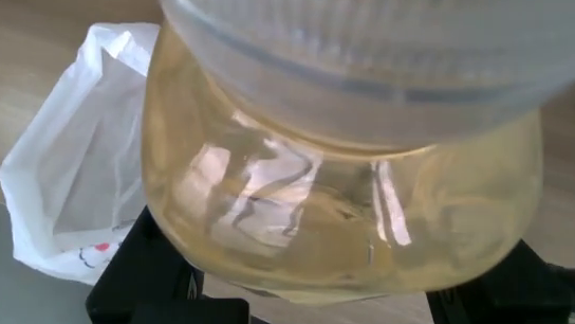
point 50,65 camera depth: 572 millimetres
straight-line distance the bag seen at 77,162 to point 91,128: 54 millimetres
the bag seen at 77,162 range from camera: 476 millimetres
